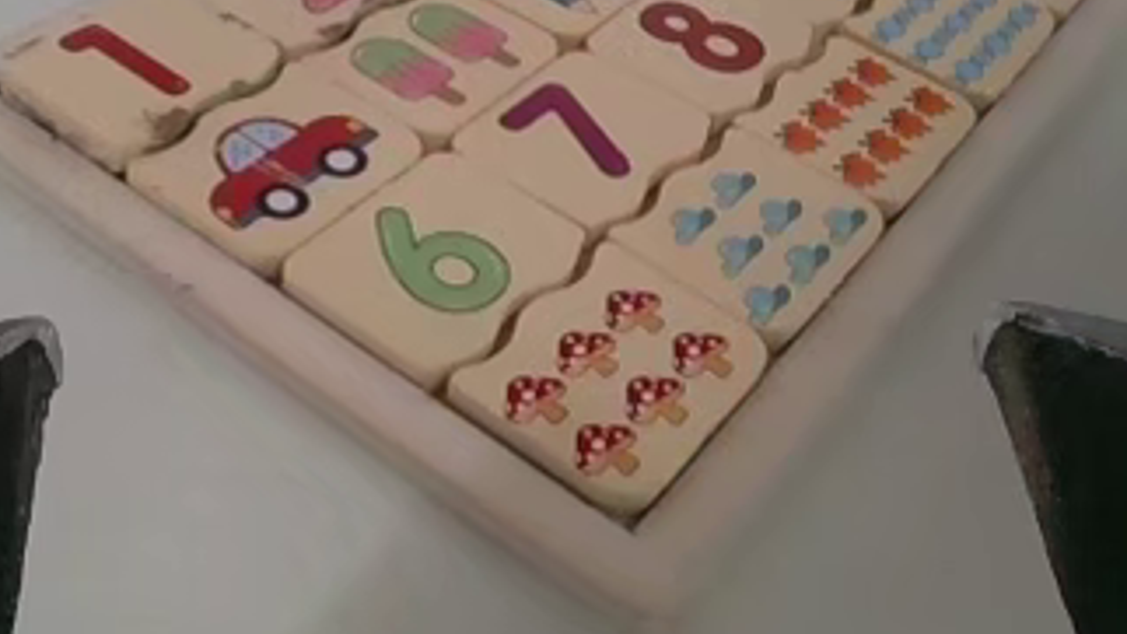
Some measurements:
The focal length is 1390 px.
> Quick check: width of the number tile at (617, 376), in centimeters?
2.8 cm
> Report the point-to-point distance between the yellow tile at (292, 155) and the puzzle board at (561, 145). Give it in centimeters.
4.0 cm
